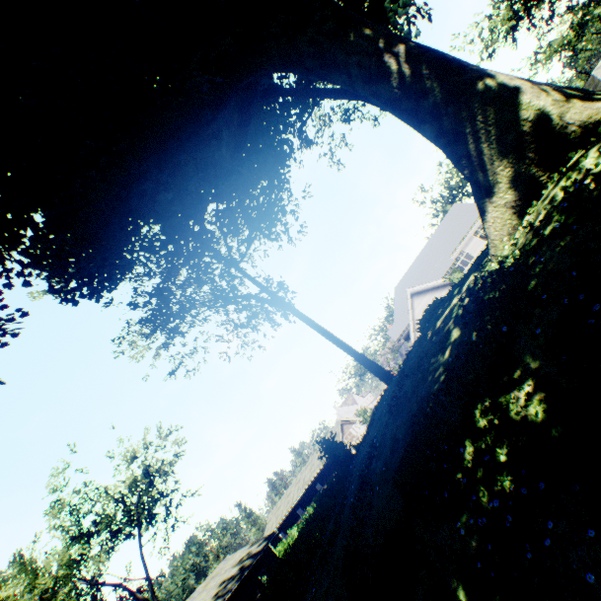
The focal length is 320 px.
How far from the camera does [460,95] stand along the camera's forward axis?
7463mm

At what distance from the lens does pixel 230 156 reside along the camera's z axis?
596 inches

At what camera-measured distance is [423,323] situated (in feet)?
55.1

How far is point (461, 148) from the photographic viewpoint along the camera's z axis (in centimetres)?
778

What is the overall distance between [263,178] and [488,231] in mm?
13819

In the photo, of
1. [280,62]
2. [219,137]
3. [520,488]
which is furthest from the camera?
[219,137]

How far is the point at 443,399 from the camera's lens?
705 cm

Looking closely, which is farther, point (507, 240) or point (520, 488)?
point (507, 240)

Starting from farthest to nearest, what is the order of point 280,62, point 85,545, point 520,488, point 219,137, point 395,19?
point 85,545 → point 219,137 → point 395,19 → point 280,62 → point 520,488

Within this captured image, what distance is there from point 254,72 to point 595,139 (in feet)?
32.9

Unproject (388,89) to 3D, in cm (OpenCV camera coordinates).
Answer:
(232, -559, 837)

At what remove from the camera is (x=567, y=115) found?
6557 millimetres

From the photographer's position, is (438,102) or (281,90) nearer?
(438,102)

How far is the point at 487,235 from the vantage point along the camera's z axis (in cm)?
763

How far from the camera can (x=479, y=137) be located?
751 centimetres

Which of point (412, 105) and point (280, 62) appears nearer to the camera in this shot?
point (412, 105)

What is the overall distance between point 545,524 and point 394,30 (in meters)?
19.7

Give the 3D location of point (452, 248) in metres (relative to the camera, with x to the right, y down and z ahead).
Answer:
(20.66, -7.10, 43.13)

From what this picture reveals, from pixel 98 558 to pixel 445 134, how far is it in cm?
4209

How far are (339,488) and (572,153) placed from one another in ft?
85.8

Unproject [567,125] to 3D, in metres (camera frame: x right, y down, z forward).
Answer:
(5.51, -3.60, 6.55)

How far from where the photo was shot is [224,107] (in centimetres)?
1139

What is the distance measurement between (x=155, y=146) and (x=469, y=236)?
43.5 meters
